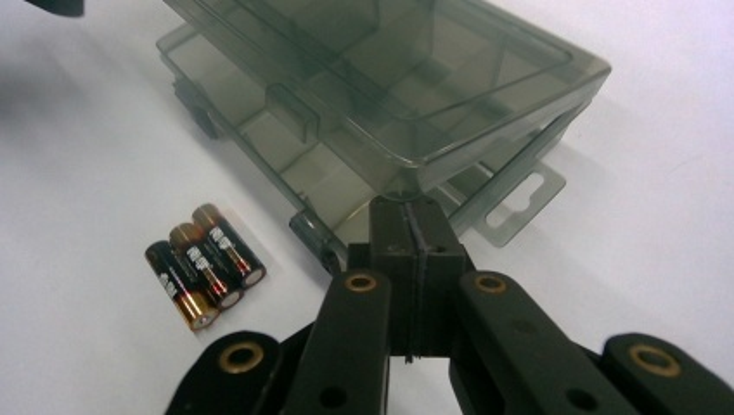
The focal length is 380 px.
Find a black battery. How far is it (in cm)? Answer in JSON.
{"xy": [184, 289], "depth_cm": 17.3}
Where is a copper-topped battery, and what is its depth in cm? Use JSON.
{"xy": [222, 237], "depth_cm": 18.3}
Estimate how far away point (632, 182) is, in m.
0.18
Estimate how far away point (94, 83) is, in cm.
27.2
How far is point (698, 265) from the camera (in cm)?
16.4
